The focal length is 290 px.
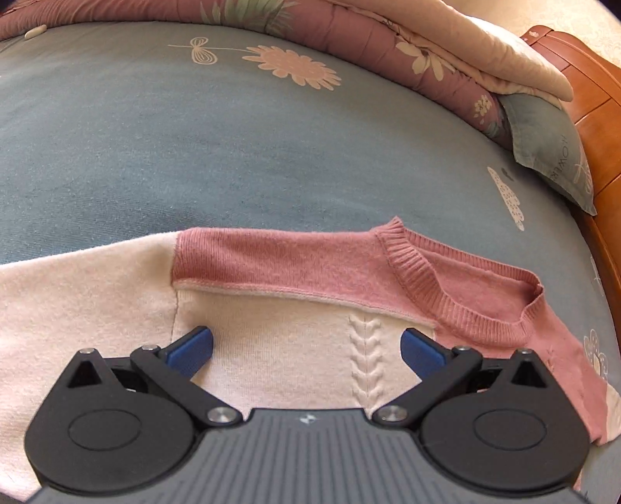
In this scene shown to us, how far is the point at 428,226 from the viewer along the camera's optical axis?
9.86 inches

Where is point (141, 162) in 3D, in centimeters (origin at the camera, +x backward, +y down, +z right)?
(-17.4, -7.1, -11.8)

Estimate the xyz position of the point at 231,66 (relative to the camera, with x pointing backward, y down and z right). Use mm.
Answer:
(-288, -240, -93)

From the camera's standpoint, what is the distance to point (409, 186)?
0.901 ft

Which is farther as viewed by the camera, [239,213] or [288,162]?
[288,162]

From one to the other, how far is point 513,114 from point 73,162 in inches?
30.90

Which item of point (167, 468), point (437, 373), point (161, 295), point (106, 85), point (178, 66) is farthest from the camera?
point (178, 66)

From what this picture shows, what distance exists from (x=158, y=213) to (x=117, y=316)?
2.77 inches

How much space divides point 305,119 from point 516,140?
512 mm

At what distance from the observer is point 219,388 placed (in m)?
0.122

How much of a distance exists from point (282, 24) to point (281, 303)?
498 millimetres

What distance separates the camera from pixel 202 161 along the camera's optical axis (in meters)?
0.194

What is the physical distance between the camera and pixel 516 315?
23.3 cm

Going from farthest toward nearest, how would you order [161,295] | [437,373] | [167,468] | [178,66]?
[178,66] → [161,295] → [437,373] → [167,468]

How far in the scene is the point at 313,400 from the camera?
138 millimetres

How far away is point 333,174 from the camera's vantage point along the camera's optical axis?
0.239 m

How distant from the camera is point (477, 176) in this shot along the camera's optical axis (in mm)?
370

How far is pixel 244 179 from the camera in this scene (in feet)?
0.656

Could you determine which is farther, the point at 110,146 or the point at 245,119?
the point at 245,119

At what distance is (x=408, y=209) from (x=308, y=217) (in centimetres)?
10.6

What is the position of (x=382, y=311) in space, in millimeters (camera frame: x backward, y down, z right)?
(-179, 31, 47)

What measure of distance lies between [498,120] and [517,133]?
0.199ft

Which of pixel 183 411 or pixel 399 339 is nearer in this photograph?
pixel 183 411
